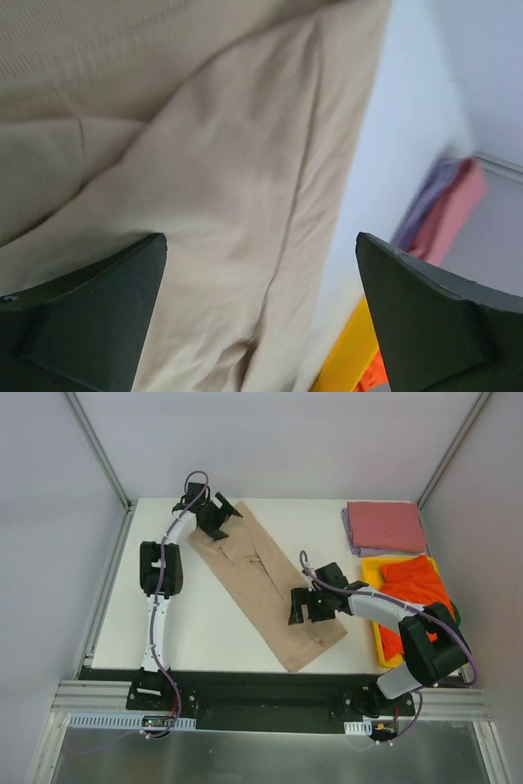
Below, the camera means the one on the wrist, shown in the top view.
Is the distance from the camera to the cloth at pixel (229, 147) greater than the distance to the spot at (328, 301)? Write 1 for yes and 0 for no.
0

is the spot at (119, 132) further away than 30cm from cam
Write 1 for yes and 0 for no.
0

